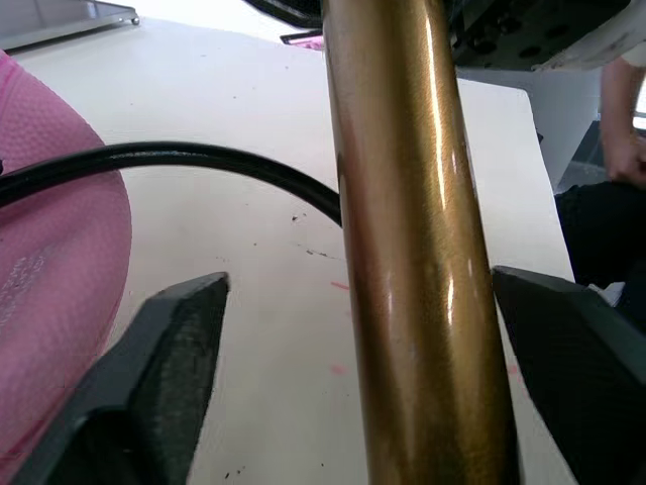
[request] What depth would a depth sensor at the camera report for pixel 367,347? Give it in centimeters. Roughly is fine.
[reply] 8
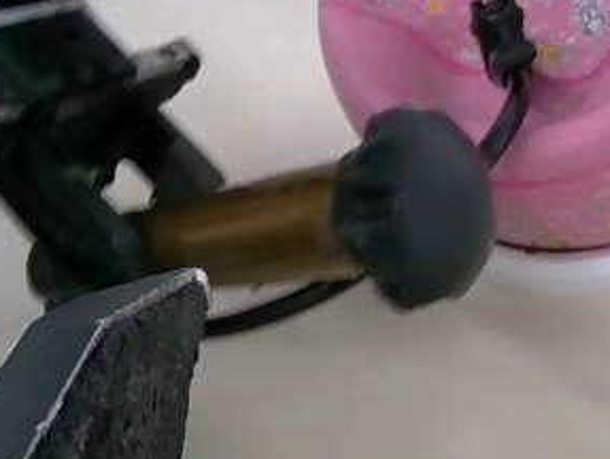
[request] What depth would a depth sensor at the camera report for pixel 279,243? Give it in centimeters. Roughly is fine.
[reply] 21
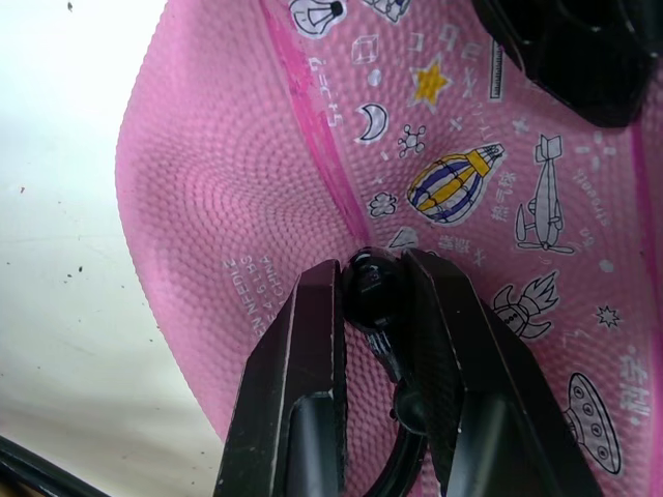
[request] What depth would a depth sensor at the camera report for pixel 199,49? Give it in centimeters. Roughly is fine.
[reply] 8
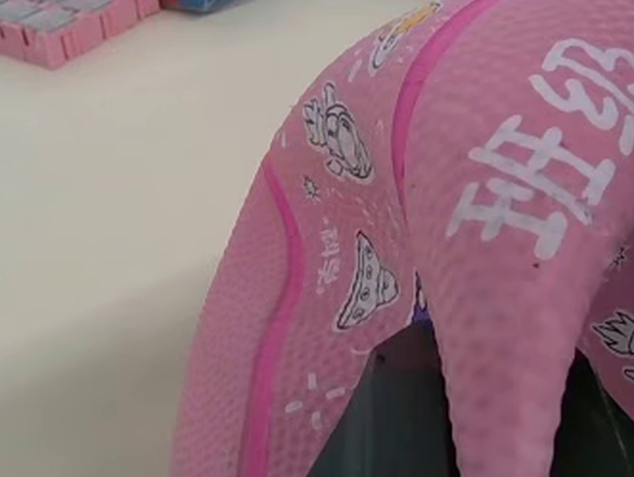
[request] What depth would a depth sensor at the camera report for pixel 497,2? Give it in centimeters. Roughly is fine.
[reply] 8
